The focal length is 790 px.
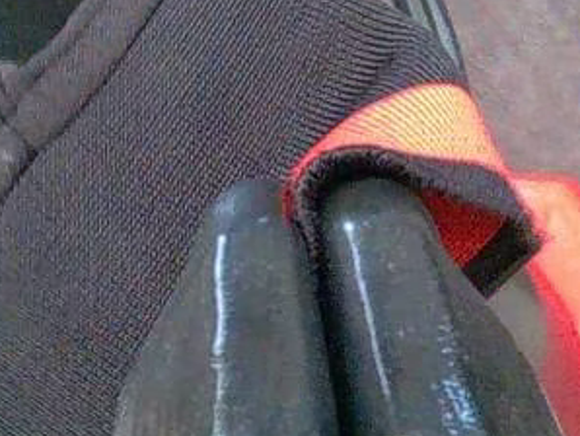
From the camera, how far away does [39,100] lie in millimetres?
151

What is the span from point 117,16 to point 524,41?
1.648ft

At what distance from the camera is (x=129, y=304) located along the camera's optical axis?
12.5cm

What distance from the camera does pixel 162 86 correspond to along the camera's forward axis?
0.138 m

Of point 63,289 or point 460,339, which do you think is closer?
point 460,339

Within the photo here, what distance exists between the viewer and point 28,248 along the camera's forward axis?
0.139 m

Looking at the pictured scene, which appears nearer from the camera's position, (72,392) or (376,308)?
(376,308)

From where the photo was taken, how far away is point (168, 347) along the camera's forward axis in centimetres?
6.3

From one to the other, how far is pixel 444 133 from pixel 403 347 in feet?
0.146

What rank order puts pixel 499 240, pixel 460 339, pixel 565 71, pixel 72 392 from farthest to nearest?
1. pixel 565 71
2. pixel 72 392
3. pixel 499 240
4. pixel 460 339

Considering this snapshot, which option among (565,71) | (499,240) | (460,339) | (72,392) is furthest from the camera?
(565,71)

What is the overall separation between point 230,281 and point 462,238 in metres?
0.036

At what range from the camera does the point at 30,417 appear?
125 mm

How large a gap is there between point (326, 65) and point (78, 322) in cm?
5.7

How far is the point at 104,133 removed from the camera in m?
0.141

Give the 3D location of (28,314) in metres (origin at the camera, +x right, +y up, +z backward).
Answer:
(-0.045, -0.017, -0.134)

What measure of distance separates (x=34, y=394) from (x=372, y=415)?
84mm

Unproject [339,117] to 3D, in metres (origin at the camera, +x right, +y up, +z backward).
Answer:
(0.007, 0.015, -0.118)

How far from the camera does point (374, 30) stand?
123mm

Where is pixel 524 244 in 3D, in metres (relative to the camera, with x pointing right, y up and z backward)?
(0.028, -0.003, -0.095)

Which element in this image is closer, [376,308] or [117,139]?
[376,308]

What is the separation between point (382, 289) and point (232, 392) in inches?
0.63

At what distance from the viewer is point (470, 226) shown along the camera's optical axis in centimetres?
9.1
